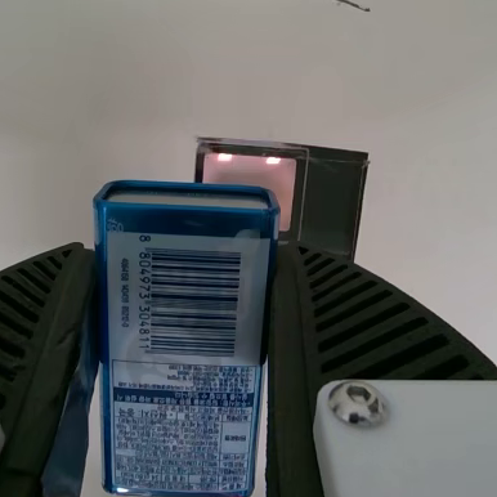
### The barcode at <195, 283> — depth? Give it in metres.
Around 0.111 metres

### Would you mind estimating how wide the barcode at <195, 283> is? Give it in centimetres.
Around 2.0 centimetres

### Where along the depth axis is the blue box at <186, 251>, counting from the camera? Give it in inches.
Around 4.3 inches

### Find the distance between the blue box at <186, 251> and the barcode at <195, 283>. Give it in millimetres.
Around 8 millimetres

